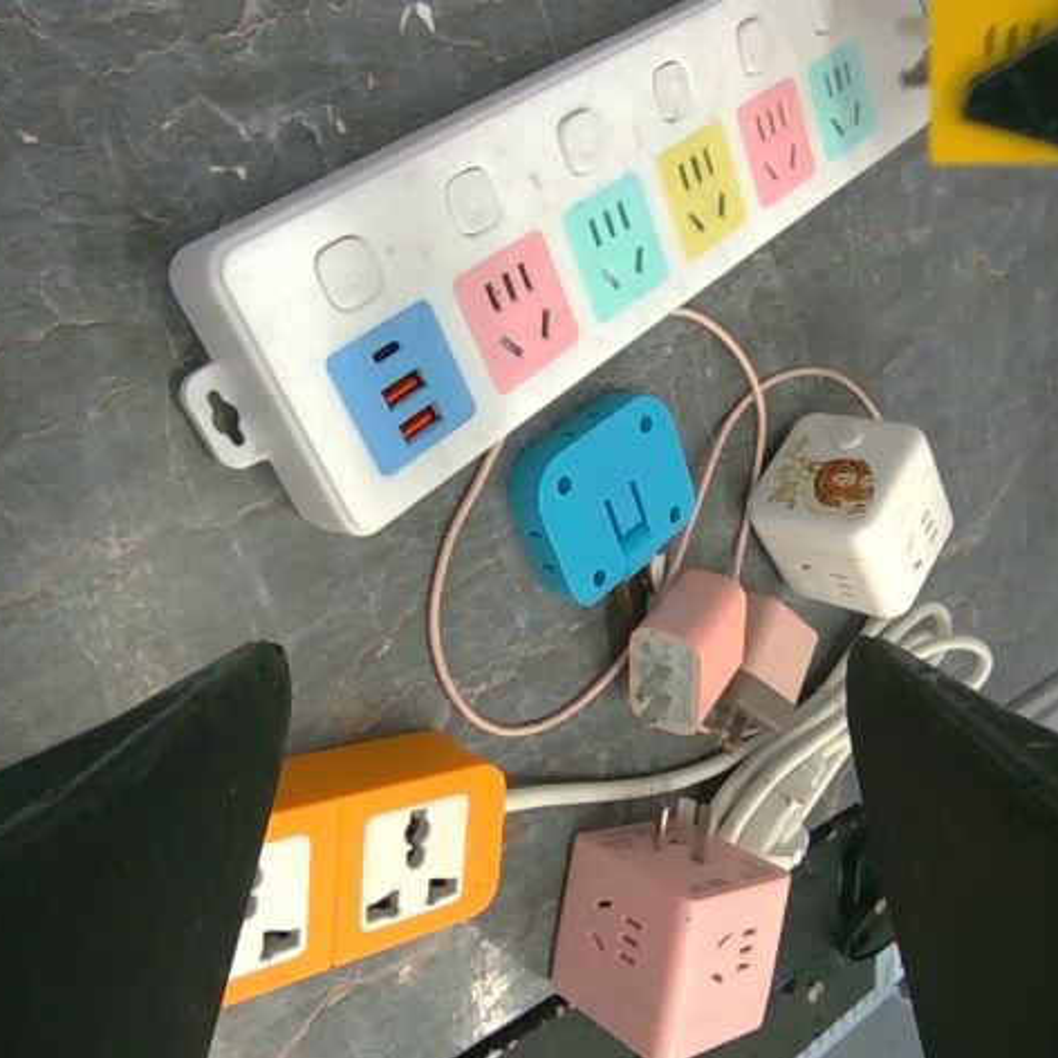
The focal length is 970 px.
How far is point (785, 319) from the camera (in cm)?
39.3
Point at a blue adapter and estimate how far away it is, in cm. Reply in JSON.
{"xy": [604, 476], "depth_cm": 31.6}
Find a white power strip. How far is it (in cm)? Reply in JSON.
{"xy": [404, 303], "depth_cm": 24.0}
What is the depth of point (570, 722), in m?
0.345
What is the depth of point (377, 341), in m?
0.236
